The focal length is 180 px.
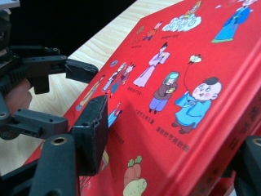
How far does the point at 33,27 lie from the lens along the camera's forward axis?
1.083 meters

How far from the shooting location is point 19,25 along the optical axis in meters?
1.028

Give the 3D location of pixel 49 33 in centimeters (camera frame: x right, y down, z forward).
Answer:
(-53.3, -42.1, 116.4)

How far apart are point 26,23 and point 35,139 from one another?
1.052 metres

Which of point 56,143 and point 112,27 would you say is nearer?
point 56,143

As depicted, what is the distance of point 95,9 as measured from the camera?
4.315 feet

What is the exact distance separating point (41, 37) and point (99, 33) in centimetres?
94.7

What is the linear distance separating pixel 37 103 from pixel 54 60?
0.135 m

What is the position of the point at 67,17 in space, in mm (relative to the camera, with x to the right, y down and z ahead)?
(-428, -545, 1200)

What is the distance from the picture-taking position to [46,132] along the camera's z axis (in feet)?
0.458

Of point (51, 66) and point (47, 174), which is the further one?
point (51, 66)

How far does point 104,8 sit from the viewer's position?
1.366 m

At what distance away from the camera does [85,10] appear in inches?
49.89

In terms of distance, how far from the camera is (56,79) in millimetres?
336

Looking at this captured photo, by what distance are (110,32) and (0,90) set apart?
25.1 cm

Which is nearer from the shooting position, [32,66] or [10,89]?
[10,89]

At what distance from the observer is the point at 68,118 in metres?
0.189
